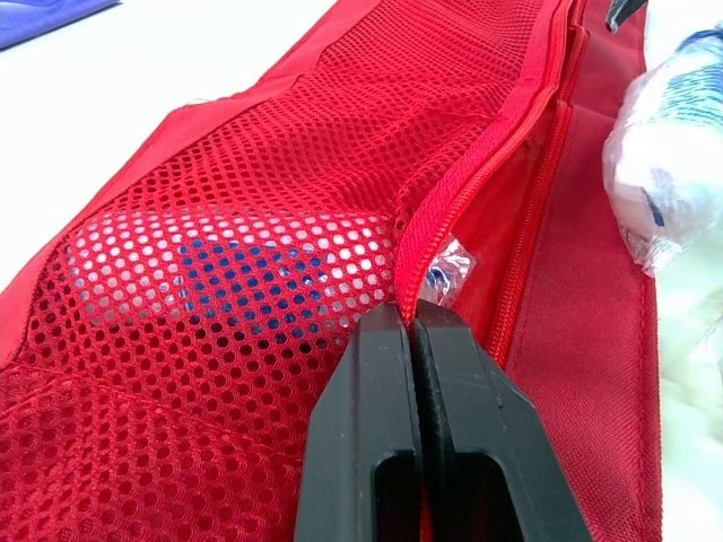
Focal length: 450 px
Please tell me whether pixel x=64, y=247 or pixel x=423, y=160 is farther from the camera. pixel x=423, y=160
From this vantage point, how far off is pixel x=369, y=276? 4.0 inches
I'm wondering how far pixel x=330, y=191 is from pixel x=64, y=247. 2.7 inches
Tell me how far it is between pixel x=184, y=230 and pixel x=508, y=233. 3.4 inches
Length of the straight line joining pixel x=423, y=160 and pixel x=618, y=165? 2.2 inches
